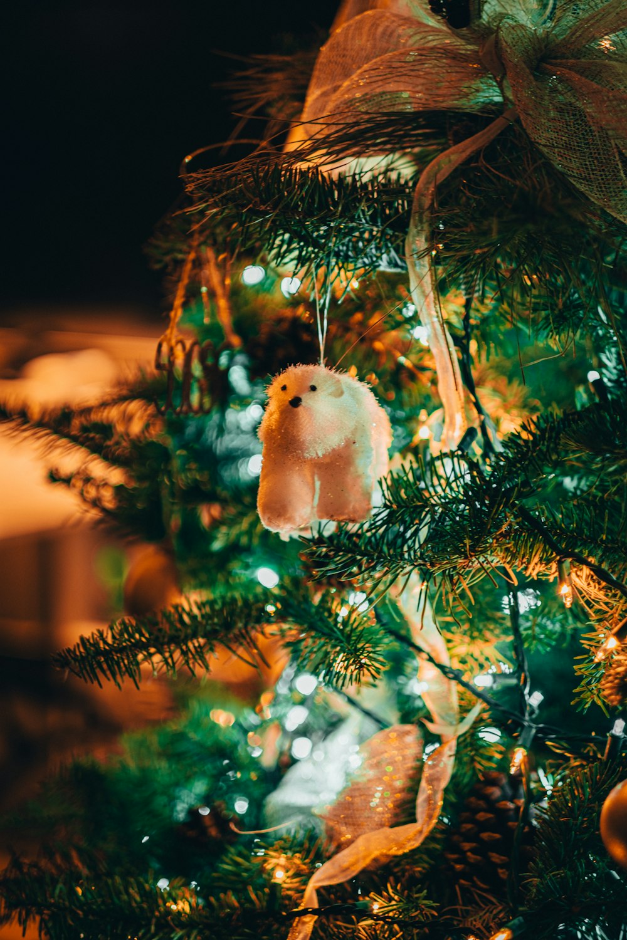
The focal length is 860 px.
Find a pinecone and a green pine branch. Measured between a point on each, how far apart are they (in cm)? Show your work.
Pinecone: pixel (489, 834), depth ≈ 46.6 cm
Green pine branch: pixel (234, 631), depth ≈ 50.6 cm
Gap across the image ≈ 17.5 cm
Depth gap = 50.6 - 46.6 = 4.0 cm
Total distance = √(gap across the image² + depth gap²) = √(17.5² + 4.0²) = 18.0 cm
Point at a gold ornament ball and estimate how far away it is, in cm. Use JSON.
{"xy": [150, 583], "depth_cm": 64.7}
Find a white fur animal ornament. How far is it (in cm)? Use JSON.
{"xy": [320, 449], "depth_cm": 43.8}
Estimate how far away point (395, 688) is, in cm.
58.0
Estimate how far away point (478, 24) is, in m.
0.418
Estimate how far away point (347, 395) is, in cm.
44.5
